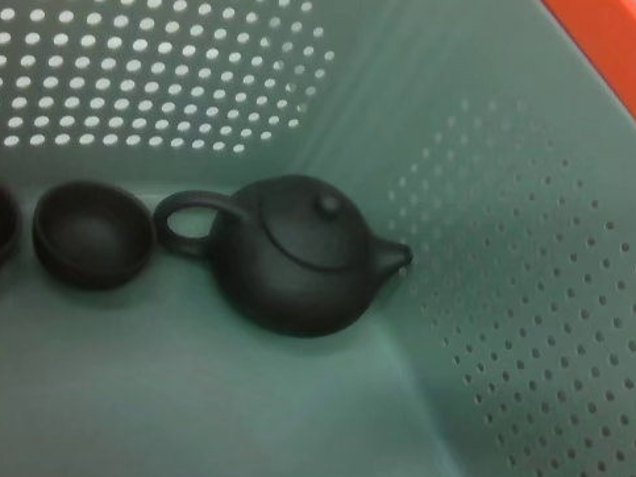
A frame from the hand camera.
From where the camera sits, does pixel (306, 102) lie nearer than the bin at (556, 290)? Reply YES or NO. NO
